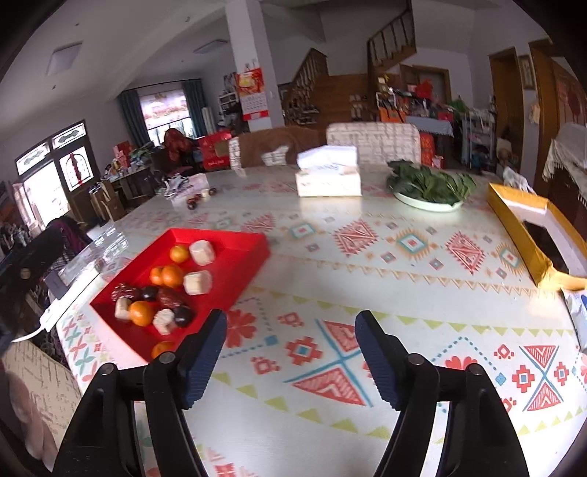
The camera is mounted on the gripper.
farther target (the spot at (211, 115), the spot at (447, 160)) - the spot at (211, 115)
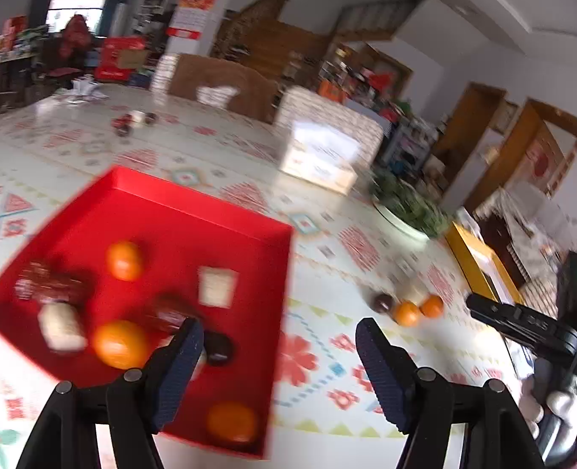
farther target (the spot at (365, 184), the spot at (92, 274)) - the spot at (365, 184)
